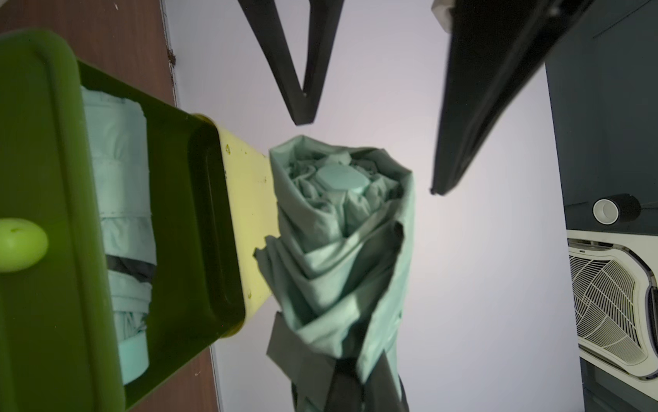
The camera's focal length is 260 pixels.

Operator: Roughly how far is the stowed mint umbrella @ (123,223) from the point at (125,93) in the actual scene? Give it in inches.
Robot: 3.9
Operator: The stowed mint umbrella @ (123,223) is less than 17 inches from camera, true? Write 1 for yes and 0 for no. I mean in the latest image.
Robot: 1
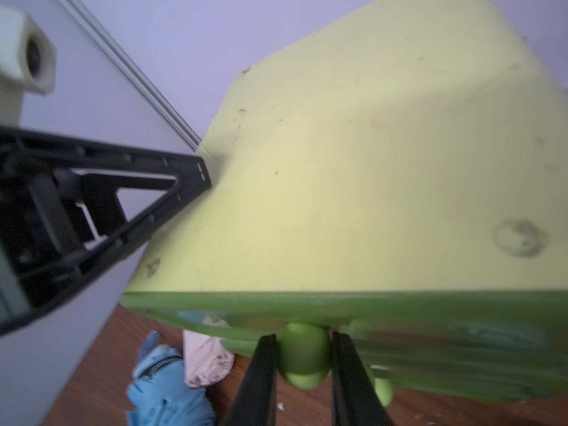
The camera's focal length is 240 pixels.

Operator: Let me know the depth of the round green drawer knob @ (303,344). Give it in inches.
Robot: 3.2
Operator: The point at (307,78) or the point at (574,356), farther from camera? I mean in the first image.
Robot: point at (574,356)
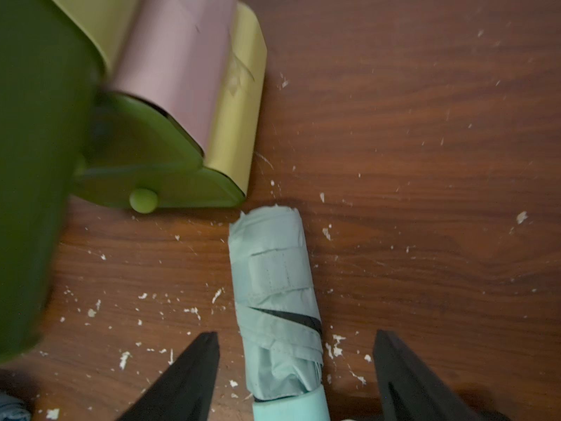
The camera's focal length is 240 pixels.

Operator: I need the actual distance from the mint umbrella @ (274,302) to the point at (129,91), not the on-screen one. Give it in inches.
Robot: 6.2
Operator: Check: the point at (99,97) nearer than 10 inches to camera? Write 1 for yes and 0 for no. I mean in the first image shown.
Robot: 1
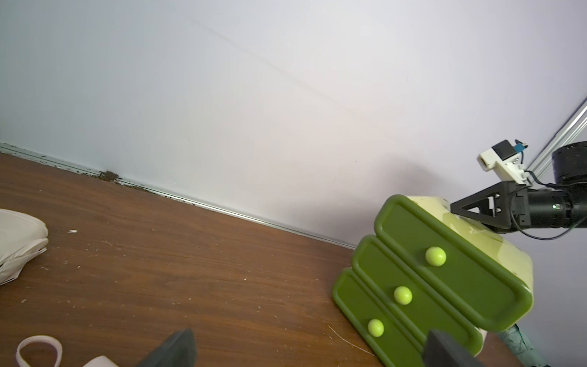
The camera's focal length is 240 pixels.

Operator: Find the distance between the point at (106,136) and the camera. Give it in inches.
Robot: 17.8
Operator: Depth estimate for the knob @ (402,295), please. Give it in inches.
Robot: 12.9
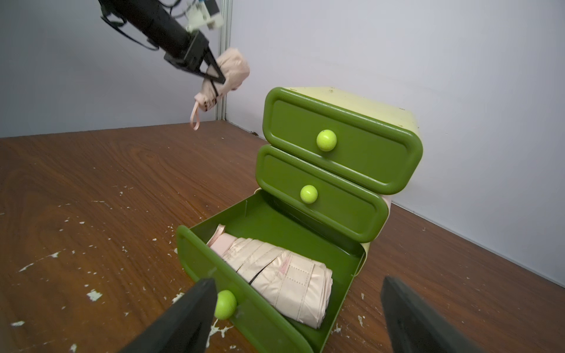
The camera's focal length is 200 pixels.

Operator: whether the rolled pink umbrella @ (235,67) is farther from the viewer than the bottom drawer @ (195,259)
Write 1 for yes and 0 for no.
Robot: 1
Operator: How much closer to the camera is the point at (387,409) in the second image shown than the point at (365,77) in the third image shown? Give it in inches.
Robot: 2.7
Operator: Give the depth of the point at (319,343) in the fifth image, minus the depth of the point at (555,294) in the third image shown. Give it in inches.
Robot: 2.1
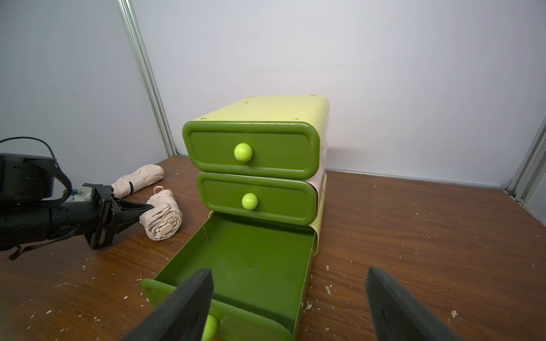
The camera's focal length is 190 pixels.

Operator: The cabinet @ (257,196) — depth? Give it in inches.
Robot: 11.5
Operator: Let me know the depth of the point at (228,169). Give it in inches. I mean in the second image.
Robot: 5.5
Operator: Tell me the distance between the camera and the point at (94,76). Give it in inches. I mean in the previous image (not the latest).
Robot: 20.1
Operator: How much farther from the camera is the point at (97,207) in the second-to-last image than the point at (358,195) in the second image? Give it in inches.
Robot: 9.7
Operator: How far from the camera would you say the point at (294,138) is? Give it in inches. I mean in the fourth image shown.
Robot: 20.5
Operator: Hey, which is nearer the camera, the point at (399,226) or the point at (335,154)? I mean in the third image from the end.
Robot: point at (399,226)
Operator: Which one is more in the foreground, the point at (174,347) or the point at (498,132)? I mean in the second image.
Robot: point at (498,132)
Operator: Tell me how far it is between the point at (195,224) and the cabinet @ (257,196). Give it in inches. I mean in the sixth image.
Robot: 9.4
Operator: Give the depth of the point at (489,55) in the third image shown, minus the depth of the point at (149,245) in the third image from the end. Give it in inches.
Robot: -4.2
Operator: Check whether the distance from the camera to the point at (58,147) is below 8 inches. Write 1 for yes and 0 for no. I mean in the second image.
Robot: 1
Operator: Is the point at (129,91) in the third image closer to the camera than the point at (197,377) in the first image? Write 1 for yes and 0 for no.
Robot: 1
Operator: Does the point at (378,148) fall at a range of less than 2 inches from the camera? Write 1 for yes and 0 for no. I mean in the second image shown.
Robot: 0
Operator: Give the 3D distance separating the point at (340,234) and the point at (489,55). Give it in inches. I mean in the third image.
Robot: 10.2
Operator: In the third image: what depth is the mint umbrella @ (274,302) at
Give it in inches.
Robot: 7.0
